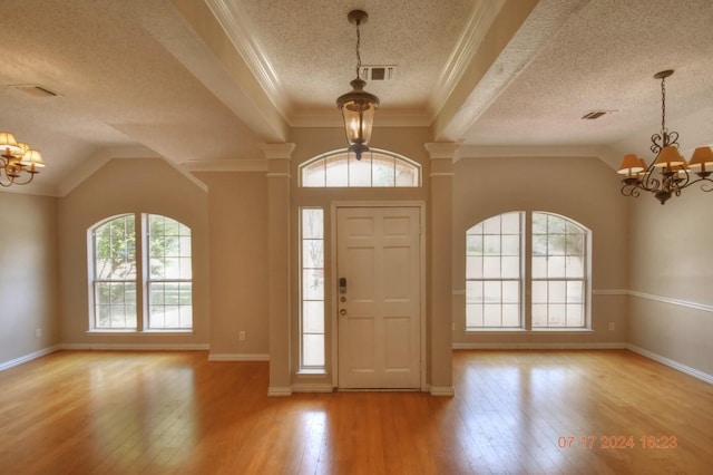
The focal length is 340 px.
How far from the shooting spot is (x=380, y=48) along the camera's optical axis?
8.04 feet

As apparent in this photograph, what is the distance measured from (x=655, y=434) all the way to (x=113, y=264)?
683 cm

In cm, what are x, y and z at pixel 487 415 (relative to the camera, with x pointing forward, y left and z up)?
(319, -123, -167)

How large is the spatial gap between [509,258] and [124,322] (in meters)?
6.00

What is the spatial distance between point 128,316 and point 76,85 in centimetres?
373

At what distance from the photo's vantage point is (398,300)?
12.2 feet

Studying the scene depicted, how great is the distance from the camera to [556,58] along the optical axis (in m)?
2.46

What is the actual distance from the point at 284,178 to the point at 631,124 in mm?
4034

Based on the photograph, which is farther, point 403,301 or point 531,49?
point 403,301

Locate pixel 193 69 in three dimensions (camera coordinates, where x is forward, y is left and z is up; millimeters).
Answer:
(2057, 992, 1019)

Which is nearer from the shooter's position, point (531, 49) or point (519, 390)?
point (531, 49)

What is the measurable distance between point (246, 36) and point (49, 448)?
351 centimetres

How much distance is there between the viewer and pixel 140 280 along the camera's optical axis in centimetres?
514

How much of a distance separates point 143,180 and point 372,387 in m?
4.43

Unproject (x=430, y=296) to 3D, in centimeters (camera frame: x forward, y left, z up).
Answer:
(366, -80, -63)

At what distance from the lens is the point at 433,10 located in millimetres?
2049

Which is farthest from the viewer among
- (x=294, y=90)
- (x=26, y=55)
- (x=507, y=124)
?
(x=507, y=124)

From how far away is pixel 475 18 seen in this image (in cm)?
208

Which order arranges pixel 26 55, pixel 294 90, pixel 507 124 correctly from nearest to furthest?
pixel 26 55
pixel 294 90
pixel 507 124

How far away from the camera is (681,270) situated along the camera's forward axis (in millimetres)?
4281

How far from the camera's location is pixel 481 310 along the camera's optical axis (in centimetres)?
518

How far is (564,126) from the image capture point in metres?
4.04

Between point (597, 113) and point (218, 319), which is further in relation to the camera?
point (218, 319)
